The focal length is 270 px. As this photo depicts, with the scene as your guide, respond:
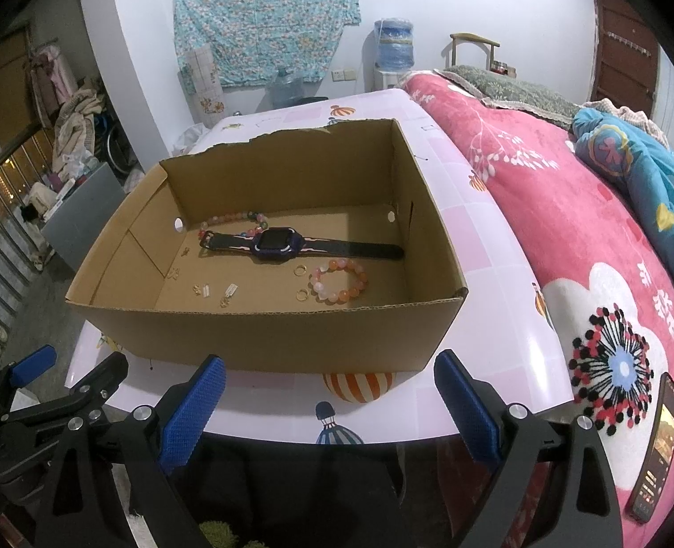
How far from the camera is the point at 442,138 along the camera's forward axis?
0.420 meters

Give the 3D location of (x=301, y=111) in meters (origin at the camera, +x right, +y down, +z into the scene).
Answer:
(-0.089, -0.430, 0.629)

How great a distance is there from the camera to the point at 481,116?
43.7cm

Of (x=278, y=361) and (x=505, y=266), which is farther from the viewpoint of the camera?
(x=505, y=266)

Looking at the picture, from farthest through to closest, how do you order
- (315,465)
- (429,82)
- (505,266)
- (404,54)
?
1. (404,54)
2. (429,82)
3. (505,266)
4. (315,465)

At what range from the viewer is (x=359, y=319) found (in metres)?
0.129

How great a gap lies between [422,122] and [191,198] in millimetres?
447

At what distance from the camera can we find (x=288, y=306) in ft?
0.844

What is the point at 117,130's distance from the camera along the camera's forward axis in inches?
51.90

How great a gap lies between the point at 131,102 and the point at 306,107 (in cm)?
142.1

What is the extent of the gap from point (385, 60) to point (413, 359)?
6.472ft

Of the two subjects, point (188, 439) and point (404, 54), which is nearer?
point (188, 439)

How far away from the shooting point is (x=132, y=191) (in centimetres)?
24.3

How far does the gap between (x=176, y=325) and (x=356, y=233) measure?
21.6 cm

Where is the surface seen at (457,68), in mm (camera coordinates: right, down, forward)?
(366, -618, 590)

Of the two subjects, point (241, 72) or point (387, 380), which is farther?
point (241, 72)

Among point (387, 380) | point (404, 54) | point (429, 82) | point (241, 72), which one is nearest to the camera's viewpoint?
point (387, 380)

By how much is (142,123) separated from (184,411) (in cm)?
195.3

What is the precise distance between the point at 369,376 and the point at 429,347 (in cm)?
6.6

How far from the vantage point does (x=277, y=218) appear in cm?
33.7

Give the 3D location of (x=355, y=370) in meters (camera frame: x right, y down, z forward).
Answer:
(0.015, 0.073, 0.199)

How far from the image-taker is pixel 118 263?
8.62 inches

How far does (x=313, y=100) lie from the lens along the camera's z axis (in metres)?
1.560
